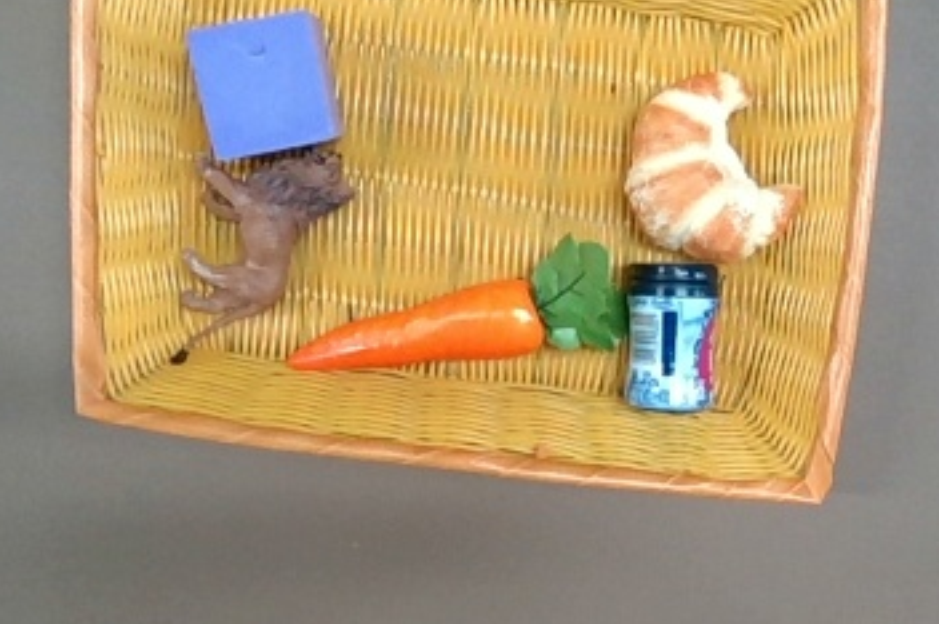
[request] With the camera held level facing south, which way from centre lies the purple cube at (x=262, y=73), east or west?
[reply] East
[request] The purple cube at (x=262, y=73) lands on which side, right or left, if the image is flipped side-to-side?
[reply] Right
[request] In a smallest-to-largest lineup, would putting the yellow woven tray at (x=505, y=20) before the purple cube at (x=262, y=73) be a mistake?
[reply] Yes
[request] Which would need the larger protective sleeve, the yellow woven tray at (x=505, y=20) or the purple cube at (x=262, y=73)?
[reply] The yellow woven tray
